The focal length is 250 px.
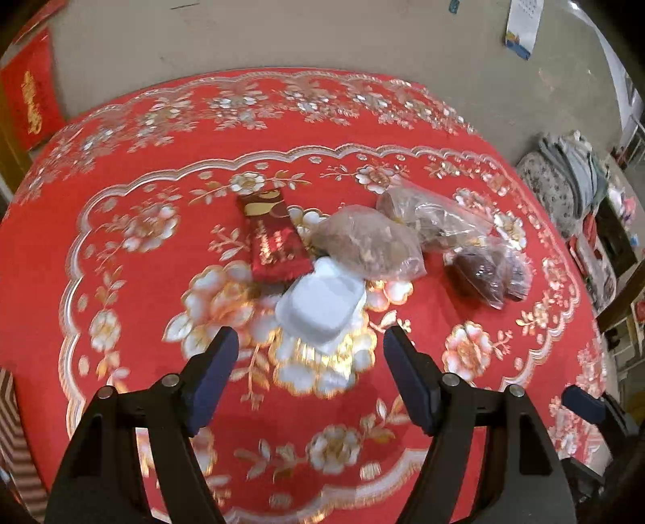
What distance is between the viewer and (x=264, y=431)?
10.8 centimetres

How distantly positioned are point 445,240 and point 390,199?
4.6 centimetres

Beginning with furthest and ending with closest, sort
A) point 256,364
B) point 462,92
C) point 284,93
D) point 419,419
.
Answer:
point 462,92 > point 284,93 > point 256,364 > point 419,419

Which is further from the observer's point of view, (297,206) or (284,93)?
(284,93)

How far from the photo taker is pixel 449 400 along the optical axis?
63 mm

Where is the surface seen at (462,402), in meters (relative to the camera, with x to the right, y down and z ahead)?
(0.048, 0.044, 0.059)

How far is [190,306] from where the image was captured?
136 millimetres

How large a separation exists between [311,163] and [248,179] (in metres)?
0.06

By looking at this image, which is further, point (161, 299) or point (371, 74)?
point (371, 74)

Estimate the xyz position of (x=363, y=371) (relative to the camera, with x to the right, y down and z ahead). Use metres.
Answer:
(0.030, 0.061, 0.132)

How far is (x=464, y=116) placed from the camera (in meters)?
0.58

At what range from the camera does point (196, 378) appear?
0.07 m

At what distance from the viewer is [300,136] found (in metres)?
0.24

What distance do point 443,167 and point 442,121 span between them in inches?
7.07

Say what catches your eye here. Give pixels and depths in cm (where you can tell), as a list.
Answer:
- striped tray wall (10, 423)
- red floral tablecloth (141, 141): 21.2 cm
- red packet (274, 238): 14.8 cm
- white tub (323, 306): 13.2 cm

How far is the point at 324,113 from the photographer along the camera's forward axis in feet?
0.90

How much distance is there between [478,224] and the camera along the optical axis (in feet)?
0.49

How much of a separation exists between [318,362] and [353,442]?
0.05 meters
